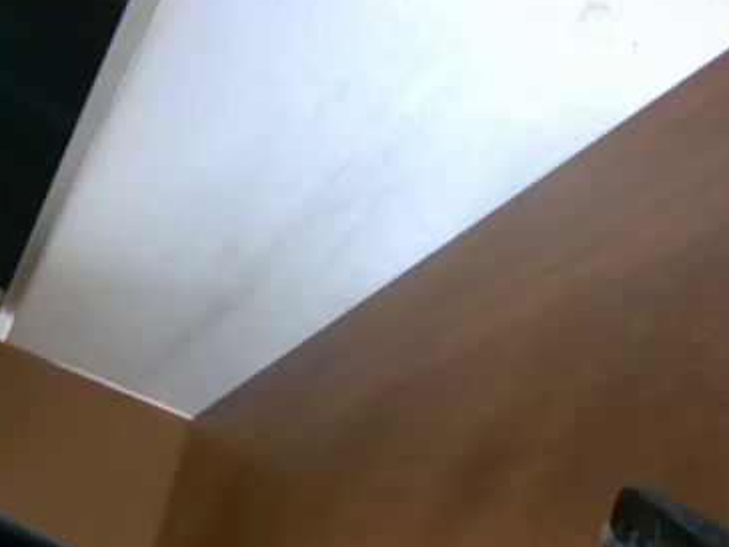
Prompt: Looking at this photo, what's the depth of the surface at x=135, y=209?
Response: Depth: 741 mm.

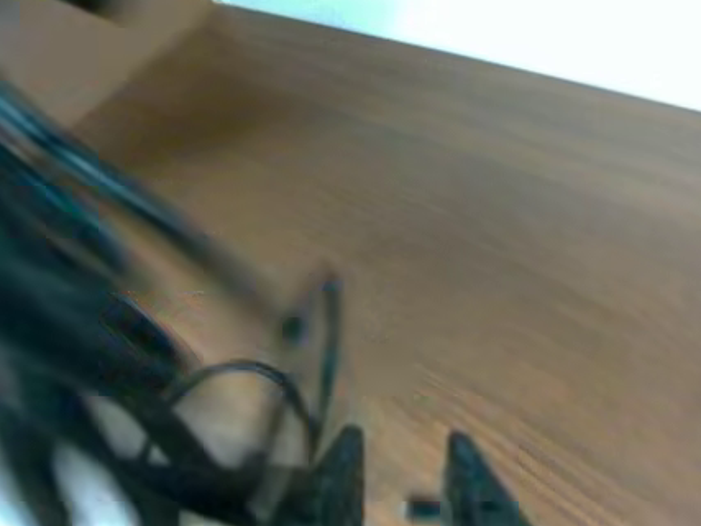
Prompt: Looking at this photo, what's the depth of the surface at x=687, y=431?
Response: Depth: 355 mm.

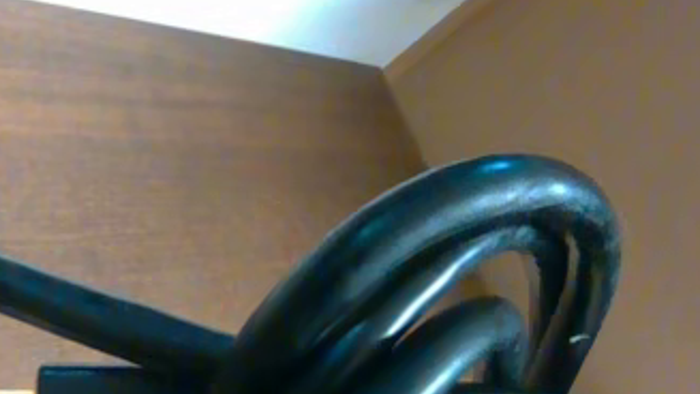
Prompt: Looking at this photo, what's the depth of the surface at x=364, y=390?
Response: Depth: 78 mm.

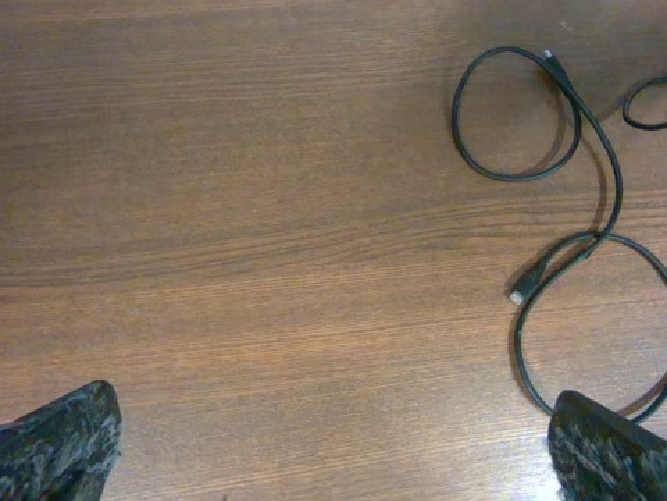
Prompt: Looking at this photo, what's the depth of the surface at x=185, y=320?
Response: Depth: 393 mm.

